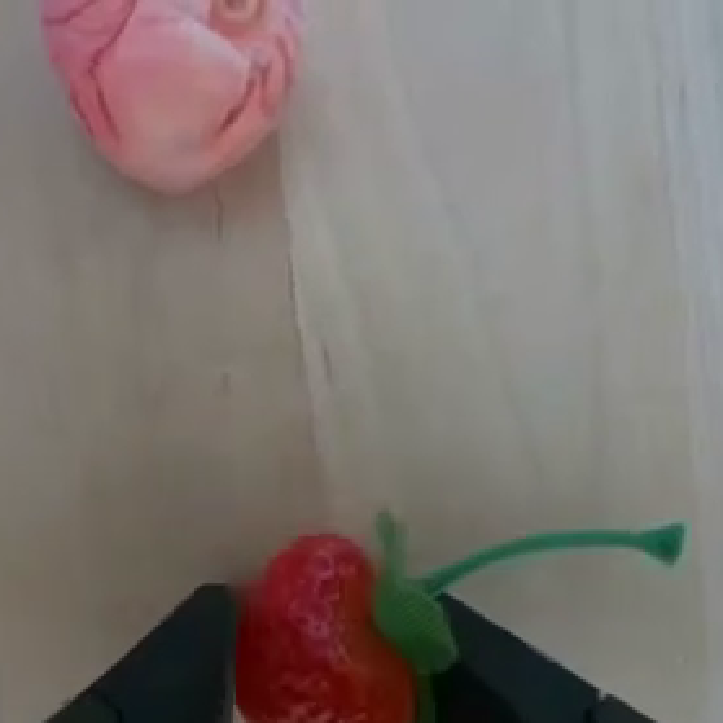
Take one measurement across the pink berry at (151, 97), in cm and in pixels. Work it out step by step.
Actual span ≈ 2.3 cm
Opposite edges: (68, 97), (286, 97)
Apparent span = 286 - 68 = 218 px
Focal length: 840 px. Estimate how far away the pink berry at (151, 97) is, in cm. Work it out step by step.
Depth = focal length × actual span / apparent span = 840 × 2.3 / 218 = 8.9 cm
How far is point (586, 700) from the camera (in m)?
0.07
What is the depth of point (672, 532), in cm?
9.8
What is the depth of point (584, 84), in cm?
9.4
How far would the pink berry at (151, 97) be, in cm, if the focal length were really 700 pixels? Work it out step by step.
Depth = focal length × actual span / apparent span = 700 × 2.3 / 218 = 7.4 cm
